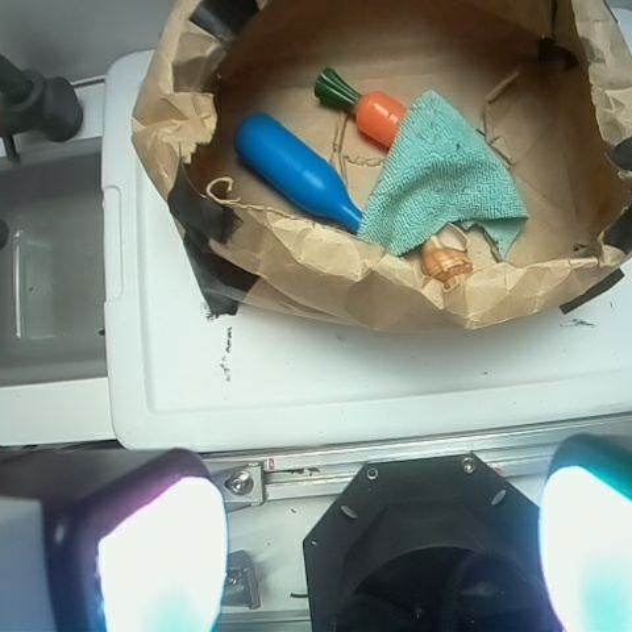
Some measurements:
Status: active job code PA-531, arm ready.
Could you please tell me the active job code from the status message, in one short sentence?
The active job code is PA-531.
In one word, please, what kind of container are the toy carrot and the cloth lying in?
Bag
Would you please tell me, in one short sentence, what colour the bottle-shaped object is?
The bottle-shaped object is blue.
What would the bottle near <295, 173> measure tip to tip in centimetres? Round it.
10cm or so.
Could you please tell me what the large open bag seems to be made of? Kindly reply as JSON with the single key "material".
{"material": "paper"}
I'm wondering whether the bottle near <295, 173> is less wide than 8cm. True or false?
True
